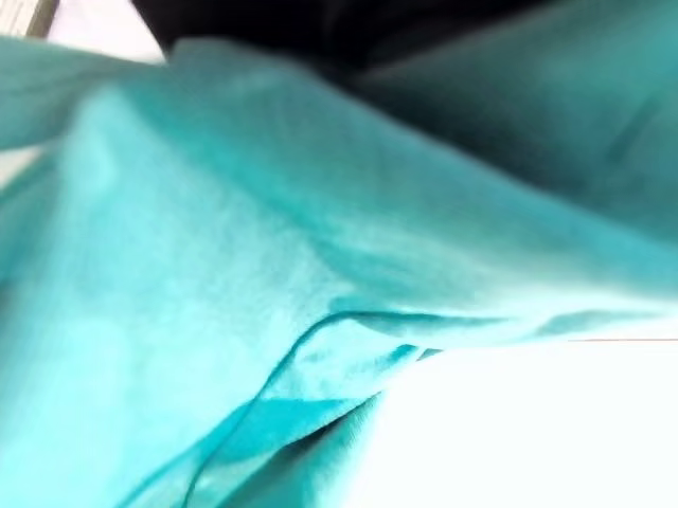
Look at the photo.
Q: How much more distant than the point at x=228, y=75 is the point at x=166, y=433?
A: About 2.3 centimetres
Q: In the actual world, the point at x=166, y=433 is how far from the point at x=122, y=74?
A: About 8.6 centimetres
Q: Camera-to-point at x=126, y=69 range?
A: About 6.8 centimetres
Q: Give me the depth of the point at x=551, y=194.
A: About 6.6 centimetres
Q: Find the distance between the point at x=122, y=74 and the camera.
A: About 6.7 centimetres
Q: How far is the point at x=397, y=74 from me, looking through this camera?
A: About 6.4 centimetres
